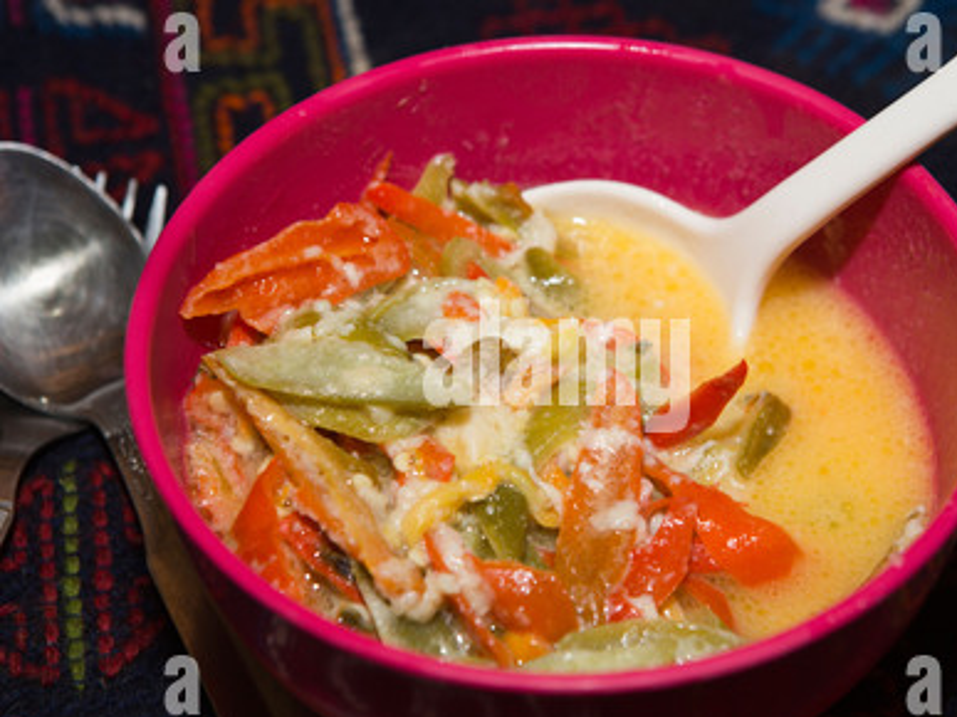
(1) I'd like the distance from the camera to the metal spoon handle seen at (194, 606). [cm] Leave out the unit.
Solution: 36.5
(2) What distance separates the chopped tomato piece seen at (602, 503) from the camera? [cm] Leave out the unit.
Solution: 34.2
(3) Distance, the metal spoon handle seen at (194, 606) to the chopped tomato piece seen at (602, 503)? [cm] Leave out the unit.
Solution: 7.9
